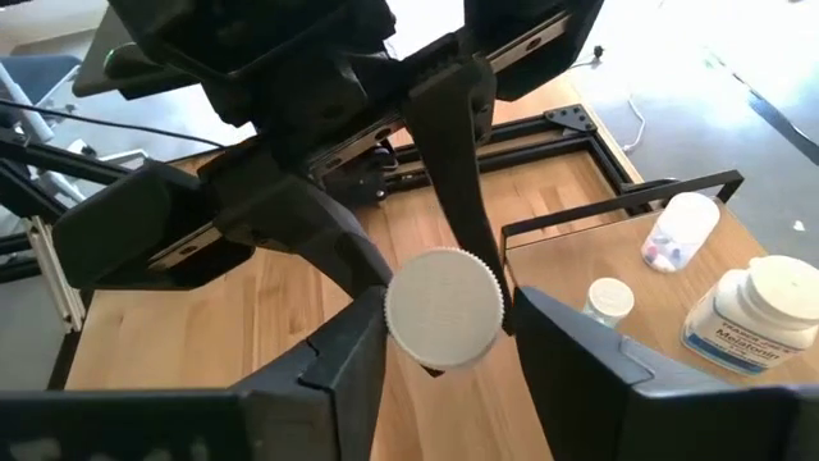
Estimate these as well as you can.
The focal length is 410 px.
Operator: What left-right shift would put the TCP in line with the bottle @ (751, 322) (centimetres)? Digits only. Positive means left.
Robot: -18
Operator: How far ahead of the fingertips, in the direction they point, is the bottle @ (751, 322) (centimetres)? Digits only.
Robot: 10
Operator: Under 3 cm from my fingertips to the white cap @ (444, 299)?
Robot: Yes
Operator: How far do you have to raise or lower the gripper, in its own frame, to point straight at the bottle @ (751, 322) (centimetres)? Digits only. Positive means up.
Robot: -7
